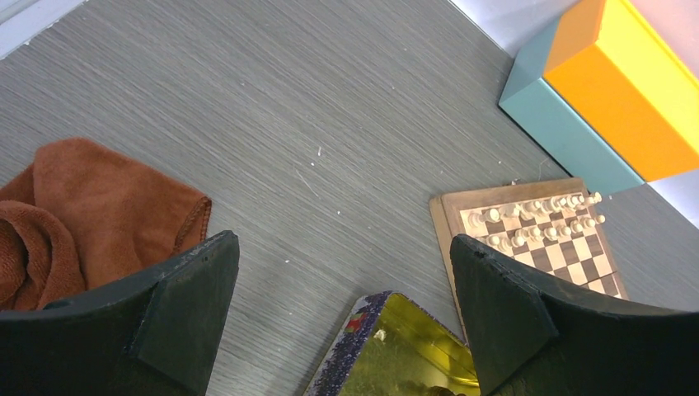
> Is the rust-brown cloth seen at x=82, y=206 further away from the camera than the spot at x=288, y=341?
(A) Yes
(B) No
B
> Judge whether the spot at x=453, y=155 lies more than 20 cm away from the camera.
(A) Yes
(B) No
A
